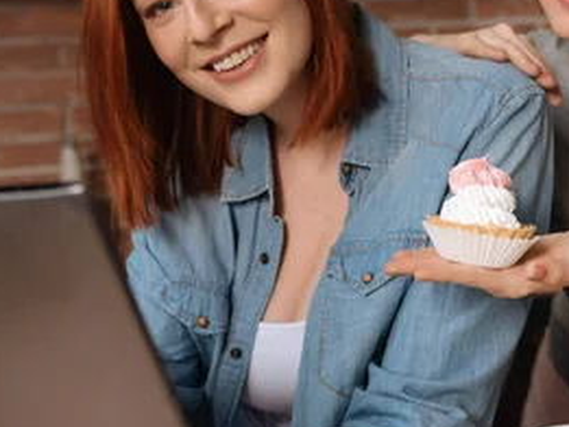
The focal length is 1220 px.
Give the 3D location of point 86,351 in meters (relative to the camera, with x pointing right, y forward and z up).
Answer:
(-0.11, 0.72, -0.08)

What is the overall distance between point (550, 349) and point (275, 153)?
2.02ft

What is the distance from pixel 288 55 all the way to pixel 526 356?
100 centimetres

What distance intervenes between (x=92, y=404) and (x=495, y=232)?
416mm

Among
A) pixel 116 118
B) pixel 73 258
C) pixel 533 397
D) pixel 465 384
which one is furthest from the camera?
pixel 533 397

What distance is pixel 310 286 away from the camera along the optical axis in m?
1.31

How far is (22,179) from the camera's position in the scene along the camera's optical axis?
2665mm

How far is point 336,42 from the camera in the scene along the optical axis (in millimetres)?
1260

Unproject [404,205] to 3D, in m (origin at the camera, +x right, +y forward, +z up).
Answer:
(0.12, 1.20, 0.01)

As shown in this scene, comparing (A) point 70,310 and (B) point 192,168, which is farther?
(B) point 192,168

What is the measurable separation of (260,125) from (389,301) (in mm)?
297

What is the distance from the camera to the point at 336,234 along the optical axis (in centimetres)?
132

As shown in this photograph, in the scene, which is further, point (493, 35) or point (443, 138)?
point (493, 35)

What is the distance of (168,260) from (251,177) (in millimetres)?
127

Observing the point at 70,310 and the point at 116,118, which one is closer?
the point at 70,310

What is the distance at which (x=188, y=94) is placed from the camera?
4.49ft

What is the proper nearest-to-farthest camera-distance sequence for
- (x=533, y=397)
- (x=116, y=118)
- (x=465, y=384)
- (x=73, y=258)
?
(x=73, y=258)
(x=465, y=384)
(x=116, y=118)
(x=533, y=397)

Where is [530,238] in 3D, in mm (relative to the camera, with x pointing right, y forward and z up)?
(212, 1043, -22)

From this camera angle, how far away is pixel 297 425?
1.23m

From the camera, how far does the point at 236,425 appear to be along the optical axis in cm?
138

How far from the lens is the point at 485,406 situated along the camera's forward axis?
1.13 meters

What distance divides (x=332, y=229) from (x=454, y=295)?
0.24 m

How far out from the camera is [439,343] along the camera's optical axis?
1106 millimetres
